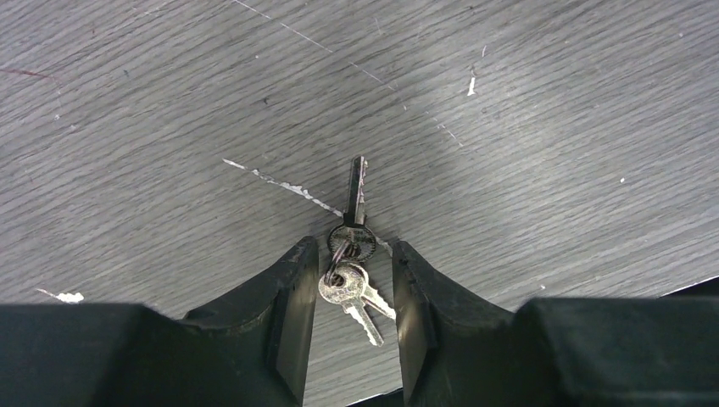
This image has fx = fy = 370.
Q1. What's the range from the camera to the spot at pixel (351, 311)? Tell me briefly.
A1. Maybe 6.2 in.

Q2. Let me know the depth of the spot at pixel (86, 136). Tell me briefly.
A2. Roughly 5.5 in.

Q3. What's the depth of the spot at pixel (566, 102) in this frame? Answer in a sentence.
A3. It's 5.4 in away.

